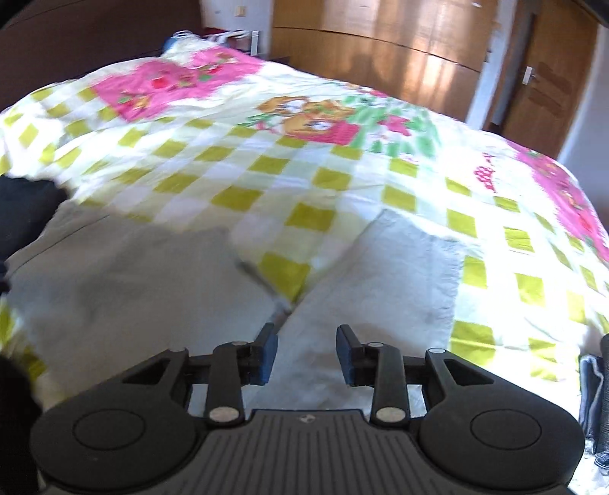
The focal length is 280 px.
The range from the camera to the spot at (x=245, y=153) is 18 inches.
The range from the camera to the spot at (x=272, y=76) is 35 inches.
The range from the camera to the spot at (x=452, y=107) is 66 inches.
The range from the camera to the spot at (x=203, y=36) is 41 inches.
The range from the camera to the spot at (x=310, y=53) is 70 inches.
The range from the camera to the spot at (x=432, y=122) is 29 inches.
